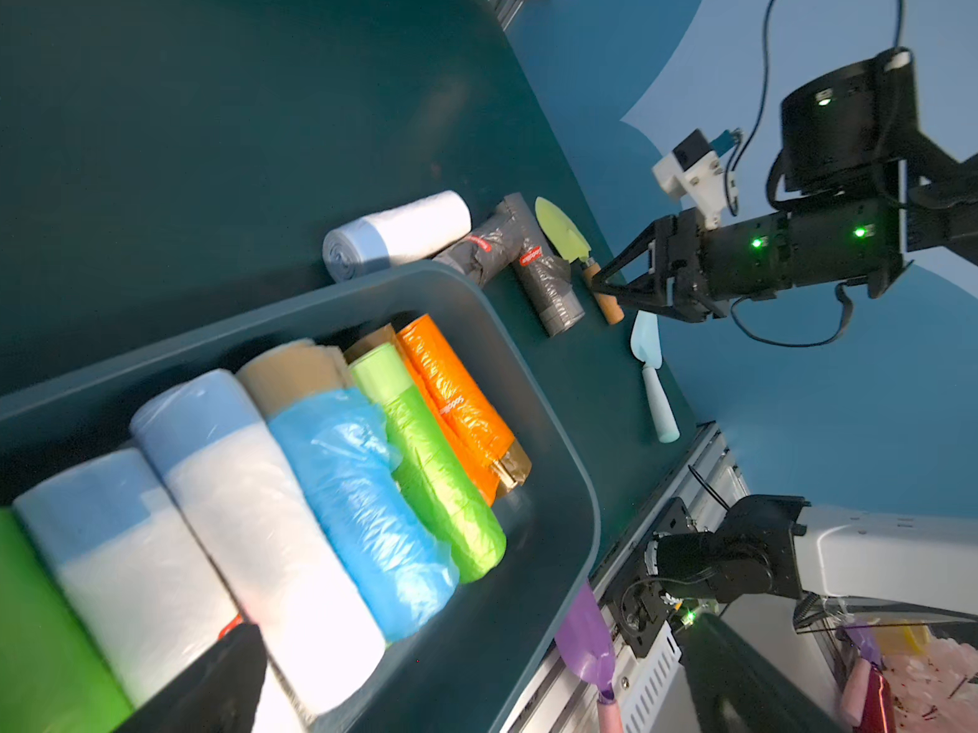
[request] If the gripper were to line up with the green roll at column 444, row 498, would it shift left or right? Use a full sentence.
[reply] With respect to the fingers, the green roll at column 444, row 498 is located on the left.
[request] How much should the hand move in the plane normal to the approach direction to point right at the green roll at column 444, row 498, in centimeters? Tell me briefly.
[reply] Shift 1.6cm to the left and 8.1cm down.
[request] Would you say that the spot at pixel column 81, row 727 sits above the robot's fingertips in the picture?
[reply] No.
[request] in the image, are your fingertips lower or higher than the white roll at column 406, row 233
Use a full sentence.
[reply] The fingertips are lower in the image.
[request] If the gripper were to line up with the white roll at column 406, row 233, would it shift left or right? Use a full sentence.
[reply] With respect to the fingers, the white roll at column 406, row 233 is located on the left.
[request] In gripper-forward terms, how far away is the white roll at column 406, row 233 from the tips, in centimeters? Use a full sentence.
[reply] The white roll at column 406, row 233 lies ahead of the gripper tips, along the gripper axis, by 29.9cm.
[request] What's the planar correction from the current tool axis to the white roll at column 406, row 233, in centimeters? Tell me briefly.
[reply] It's 5.3cm to the left and 3.9cm up.
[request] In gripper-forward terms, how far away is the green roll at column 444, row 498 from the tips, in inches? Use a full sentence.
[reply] The forward distance from the fingertips along the gripper's pointing direction to the green roll at column 444, row 498 is 5.3in.
